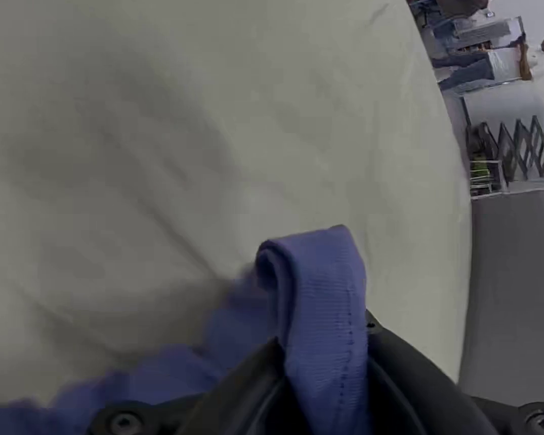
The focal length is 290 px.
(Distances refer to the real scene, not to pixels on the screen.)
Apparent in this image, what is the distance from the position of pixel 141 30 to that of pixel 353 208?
0.365 meters

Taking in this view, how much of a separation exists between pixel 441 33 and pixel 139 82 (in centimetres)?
628.2

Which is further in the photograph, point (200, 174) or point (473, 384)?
point (473, 384)

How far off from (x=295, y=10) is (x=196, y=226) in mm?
341

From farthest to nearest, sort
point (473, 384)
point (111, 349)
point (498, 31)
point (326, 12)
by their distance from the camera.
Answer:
1. point (498, 31)
2. point (473, 384)
3. point (326, 12)
4. point (111, 349)

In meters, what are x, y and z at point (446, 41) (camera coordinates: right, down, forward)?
(3.465, -3.609, 4.375)

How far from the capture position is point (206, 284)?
0.246m

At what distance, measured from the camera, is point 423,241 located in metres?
0.682

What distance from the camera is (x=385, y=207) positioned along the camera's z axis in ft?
1.711

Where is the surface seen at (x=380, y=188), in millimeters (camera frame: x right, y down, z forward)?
(201, -53, 507)

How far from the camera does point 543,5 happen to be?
294.5cm

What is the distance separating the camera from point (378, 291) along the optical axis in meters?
0.470

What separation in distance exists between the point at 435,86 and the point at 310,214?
1177mm

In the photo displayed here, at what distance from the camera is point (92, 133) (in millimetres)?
181

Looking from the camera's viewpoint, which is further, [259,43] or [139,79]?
[259,43]

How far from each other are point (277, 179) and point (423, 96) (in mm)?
836

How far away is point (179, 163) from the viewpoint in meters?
0.234

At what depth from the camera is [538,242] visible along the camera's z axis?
98.9 centimetres

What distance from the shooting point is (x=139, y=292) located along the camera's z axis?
20.4 cm

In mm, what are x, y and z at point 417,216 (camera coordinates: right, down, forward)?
(362, 4, 658)

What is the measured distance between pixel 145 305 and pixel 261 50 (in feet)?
0.951

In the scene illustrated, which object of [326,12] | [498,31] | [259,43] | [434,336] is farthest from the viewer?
[498,31]
